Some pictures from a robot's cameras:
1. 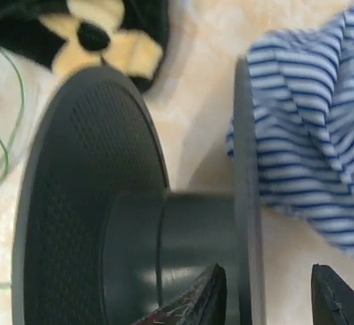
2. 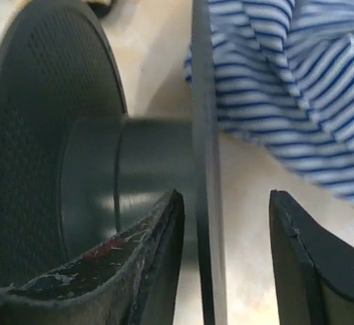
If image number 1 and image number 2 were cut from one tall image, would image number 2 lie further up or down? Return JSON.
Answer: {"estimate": "down"}
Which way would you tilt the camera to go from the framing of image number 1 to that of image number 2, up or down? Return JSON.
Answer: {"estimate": "down"}
